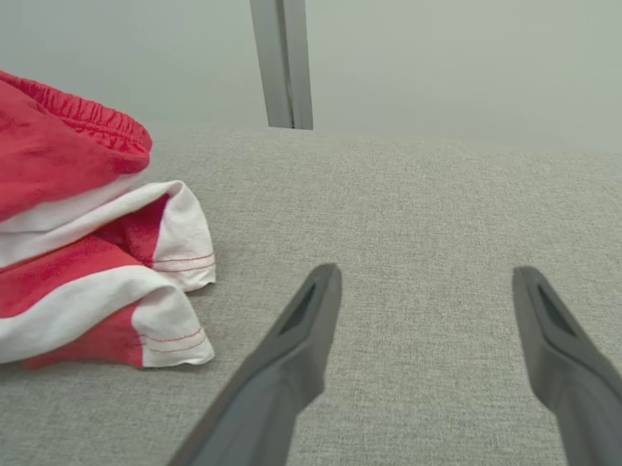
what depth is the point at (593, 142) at 657 millimeters from the camera.
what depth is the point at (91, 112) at 264 millimeters from the camera.
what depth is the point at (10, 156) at 221 millimeters from the camera.
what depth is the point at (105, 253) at 222 millimeters from the camera.
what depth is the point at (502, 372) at 189 millimeters from the camera.
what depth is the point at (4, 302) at 209 millimeters from the camera.
